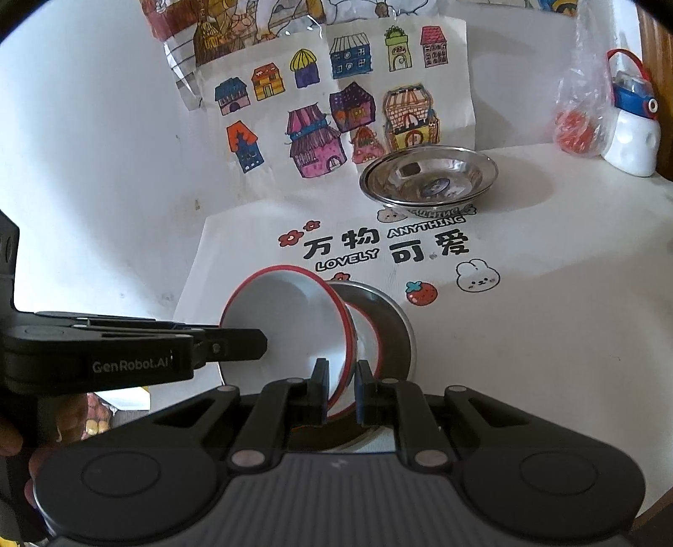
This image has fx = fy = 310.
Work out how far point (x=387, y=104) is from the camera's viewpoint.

It's roughly 37.3 centimetres from the lens.

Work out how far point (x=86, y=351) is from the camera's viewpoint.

It's roughly 8.0 centimetres from the lens.

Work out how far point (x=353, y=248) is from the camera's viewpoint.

It's roughly 32.7 centimetres from the lens.

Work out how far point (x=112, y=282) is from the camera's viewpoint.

It's roughly 56.6 centimetres from the lens.

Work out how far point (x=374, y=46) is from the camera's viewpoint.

It's roughly 31.0 centimetres from the lens.

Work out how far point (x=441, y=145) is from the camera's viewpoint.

It's roughly 40.8 centimetres from the lens.

